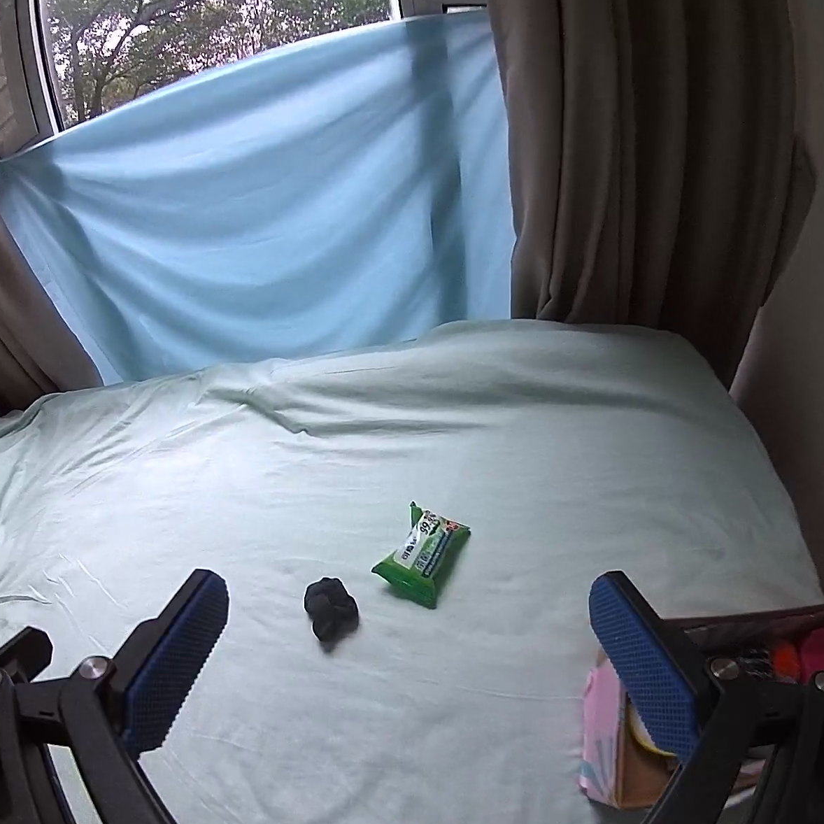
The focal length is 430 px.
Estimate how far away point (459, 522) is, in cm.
46.8
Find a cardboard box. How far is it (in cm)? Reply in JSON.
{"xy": [604, 732], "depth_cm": 25.2}
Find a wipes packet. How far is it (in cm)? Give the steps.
Location: (422, 565)
Edge pixels: (401, 592), (438, 515)
Span in the image = sqrt((438 - 401)^2 + (592 - 515)^2) = 85 px
True span ≈ 8.7 cm
Distance = focal length * true span / span in the image = 430 * 8.7 / 85 = 44.0 cm
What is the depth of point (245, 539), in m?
0.484
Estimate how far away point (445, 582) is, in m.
0.424
